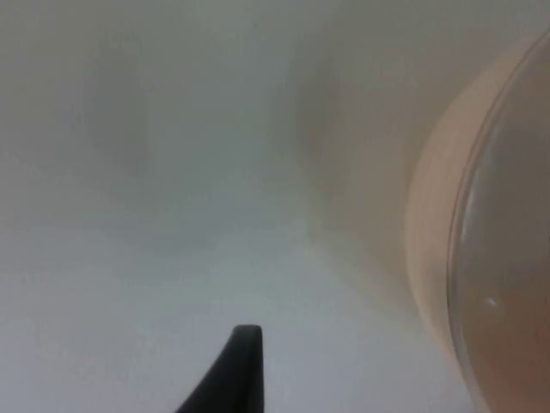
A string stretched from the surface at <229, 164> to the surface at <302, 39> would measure 5 cm.
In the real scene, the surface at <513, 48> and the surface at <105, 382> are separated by 20 cm, point to point.
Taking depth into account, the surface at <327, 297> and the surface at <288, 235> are 3 cm apart.
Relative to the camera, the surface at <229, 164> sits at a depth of 18 cm.
